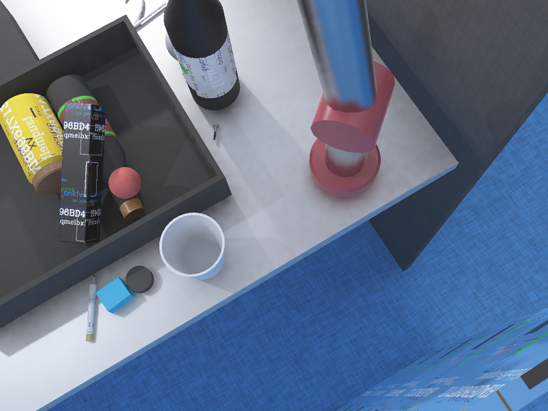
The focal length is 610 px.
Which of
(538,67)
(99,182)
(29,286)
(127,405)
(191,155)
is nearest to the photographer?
(538,67)

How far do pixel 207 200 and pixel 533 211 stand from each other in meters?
1.294

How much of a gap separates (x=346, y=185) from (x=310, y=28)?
1.114ft

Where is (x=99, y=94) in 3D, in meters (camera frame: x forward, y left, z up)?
(0.940, 0.270, 0.171)

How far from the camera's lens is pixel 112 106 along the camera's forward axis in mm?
933

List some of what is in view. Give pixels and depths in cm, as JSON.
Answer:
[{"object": "block", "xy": [114, 294], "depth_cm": 82.5}, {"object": "cap", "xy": [139, 279], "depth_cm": 83.7}, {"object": "ball", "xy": [124, 183], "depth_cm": 80.4}]

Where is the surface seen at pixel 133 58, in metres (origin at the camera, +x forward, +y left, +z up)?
(0.955, 0.221, 0.231)

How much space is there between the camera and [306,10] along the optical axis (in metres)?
0.508

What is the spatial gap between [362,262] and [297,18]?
0.977m

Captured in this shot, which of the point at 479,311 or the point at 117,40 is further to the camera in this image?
the point at 479,311

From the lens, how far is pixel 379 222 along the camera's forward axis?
68.03 inches

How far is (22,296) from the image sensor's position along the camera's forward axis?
2.587 feet

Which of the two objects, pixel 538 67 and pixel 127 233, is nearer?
pixel 538 67

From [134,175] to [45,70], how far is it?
0.764 feet

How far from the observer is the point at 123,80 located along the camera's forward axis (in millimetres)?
945

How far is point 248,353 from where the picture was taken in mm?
1734

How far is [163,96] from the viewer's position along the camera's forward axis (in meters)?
0.933

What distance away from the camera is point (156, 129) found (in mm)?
917
